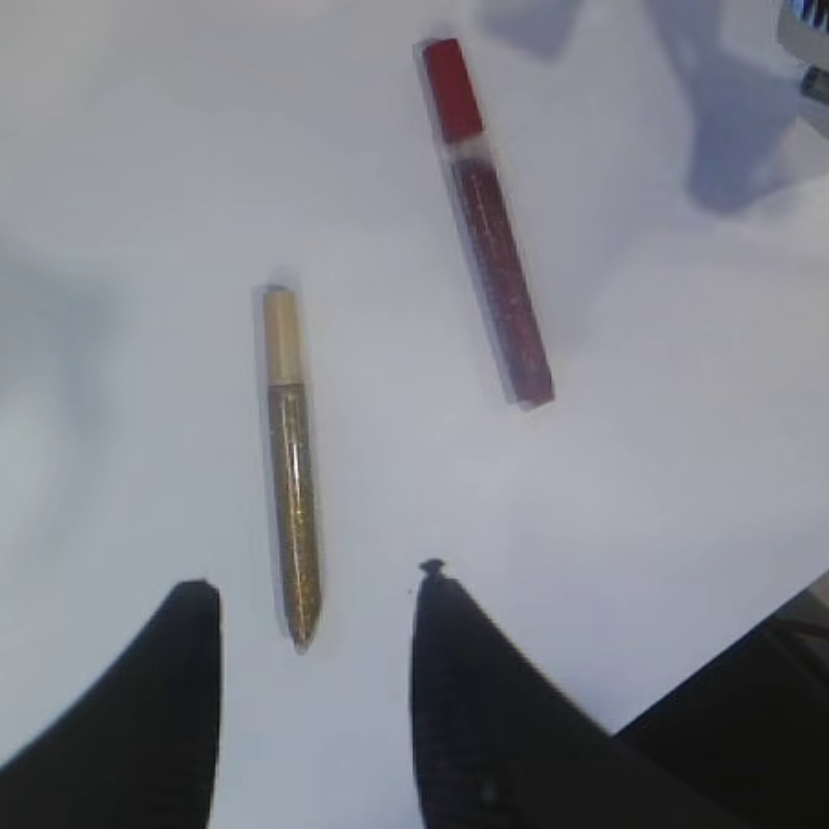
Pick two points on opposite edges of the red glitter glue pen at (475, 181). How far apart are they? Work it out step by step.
Physical size: about 12.9 cm
Edges: (438, 40), (535, 404)
Size in the image = sqrt((535 - 438)^2 + (404 - 40)^2) = 377 px
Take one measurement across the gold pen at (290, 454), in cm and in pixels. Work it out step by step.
Physical size: about 12.9 cm
Edges: (278, 287), (306, 649)
Size in the image = sqrt((306 - 278)^2 + (649 - 287)^2) = 363 px
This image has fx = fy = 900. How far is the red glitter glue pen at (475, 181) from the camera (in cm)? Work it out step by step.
Depth = focal length * physical size / size in the image = 900 * 12.9 / 377 = 30.8 cm
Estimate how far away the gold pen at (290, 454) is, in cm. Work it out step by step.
Depth = focal length * physical size / size in the image = 900 * 12.9 / 363 = 32.0 cm
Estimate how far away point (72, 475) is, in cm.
32.0
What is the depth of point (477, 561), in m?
0.338
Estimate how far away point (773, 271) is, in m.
0.333
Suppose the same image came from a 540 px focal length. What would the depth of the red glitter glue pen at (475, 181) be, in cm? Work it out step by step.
Depth = focal length * physical size / size in the image = 540 * 12.9 / 377 = 18.5 cm
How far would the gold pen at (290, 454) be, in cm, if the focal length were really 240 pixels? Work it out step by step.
Depth = focal length * physical size / size in the image = 240 * 12.9 / 363 = 8.5 cm
